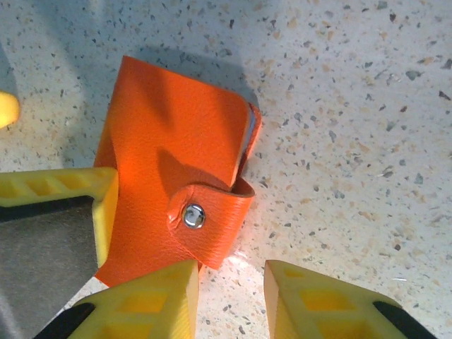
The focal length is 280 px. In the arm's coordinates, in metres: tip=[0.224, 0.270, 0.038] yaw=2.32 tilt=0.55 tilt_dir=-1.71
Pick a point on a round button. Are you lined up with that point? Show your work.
Round button: at (193, 215)
Spot straight below the gripper: (254, 248)
Error right in the image ≈ -0.019 m
Error up in the image ≈ 0.016 m
Image right, in the arm's axes = (cos(yaw), sin(yaw)) = (cos(2.32), sin(2.32)) = (-0.681, 0.732)
Image up, in the arm's axes = (-sin(yaw), cos(yaw)) = (-0.732, -0.681)
Move = error right * image right + error up * image up = -0.019 * (-0.681, 0.732) + 0.016 * (-0.732, -0.681) = (0.001, -0.025) m
Target = tip + move = (0.224, 0.270) + (0.001, -0.025) = (0.225, 0.245) m
Distance to move = sqrt(0.001^2 + (-0.025)^2) = 0.025 m
Lined up (within 0.02 m)? 0.025 >= 0.02, so no
